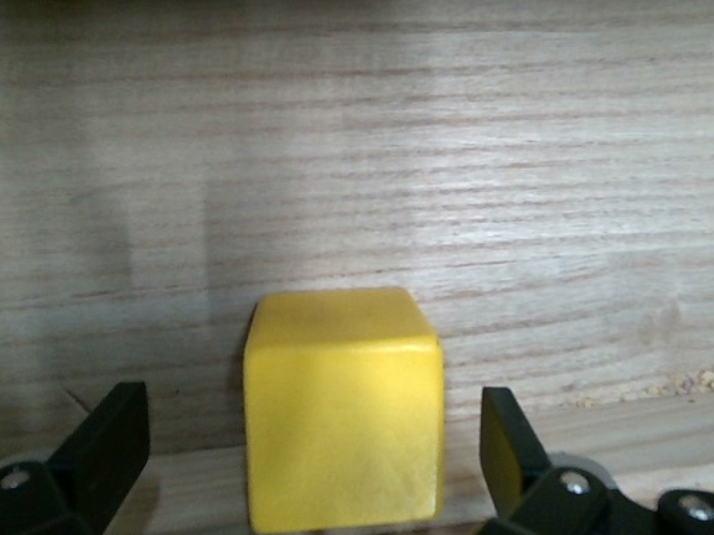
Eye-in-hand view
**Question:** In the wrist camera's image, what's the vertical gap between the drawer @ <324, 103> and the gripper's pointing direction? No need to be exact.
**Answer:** 9 cm up

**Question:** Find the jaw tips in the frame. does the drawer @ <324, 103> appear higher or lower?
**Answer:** higher

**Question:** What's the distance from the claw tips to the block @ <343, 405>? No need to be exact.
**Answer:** 3 cm

